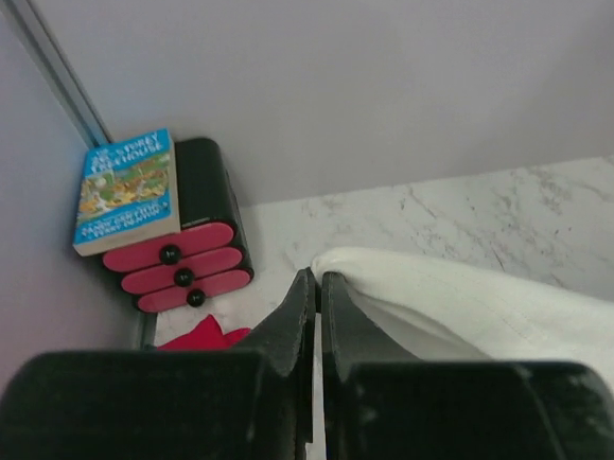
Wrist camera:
Operator: the point at (415, 196) further than 200 cm from cam
Reply YES or NO.
Robot: NO
Operator: the point at (240, 23) further than 24 cm from cam
Reply YES or NO.
Robot: YES
Operator: the point at (106, 277) further than 40 cm from cam
Reply YES or NO.
Robot: YES
Operator: the point at (32, 328) further than 60 cm from cam
Reply YES or NO.
Robot: NO
Operator: the point at (138, 178) further than 30 cm from cam
Reply YES or NO.
Robot: YES
Operator: the point at (515, 107) further than 30 cm from cam
Reply YES or NO.
Robot: YES
